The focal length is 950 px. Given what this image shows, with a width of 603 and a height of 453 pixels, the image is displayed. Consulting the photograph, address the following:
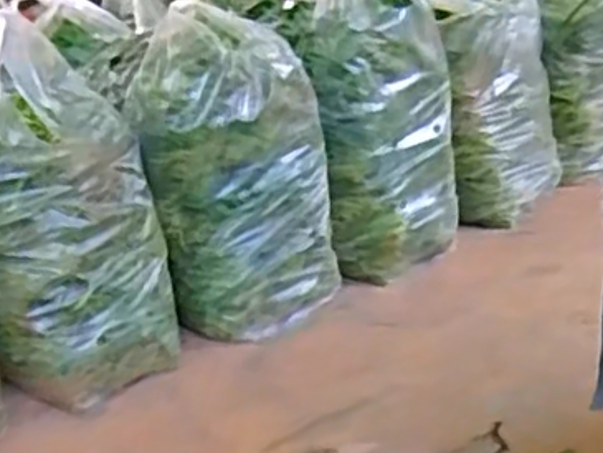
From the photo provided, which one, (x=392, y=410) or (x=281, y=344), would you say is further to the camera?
(x=281, y=344)

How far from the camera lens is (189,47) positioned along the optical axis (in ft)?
5.09

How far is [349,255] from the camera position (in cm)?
180.8

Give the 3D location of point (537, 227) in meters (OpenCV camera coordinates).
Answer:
(0.504, 0.002, 2.050)

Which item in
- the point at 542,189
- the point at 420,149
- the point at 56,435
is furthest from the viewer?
the point at 542,189

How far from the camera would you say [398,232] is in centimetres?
179.8

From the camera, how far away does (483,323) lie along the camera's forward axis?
5.369 ft

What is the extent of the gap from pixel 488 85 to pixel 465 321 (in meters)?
0.54

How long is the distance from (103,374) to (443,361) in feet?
1.79

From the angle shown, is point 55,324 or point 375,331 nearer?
point 55,324

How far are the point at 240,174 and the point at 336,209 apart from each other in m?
0.28

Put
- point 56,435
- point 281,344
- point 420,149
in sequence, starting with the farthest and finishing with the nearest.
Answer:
point 420,149
point 281,344
point 56,435

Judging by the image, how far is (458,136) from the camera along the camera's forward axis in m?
1.98

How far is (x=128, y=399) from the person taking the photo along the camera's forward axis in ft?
4.96

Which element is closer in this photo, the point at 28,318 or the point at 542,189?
the point at 28,318

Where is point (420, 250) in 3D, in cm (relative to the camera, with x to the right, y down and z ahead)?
(23.4, 4.8, 188.0)

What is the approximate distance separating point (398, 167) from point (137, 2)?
73.1cm

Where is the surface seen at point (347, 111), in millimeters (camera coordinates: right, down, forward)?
(84, -208, 1742)

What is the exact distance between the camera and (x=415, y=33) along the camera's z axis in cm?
177.8

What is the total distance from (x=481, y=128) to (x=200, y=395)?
0.84 meters

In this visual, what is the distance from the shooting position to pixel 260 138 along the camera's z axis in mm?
1593

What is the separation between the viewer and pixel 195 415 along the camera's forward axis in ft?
4.75

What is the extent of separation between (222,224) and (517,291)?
56.3cm
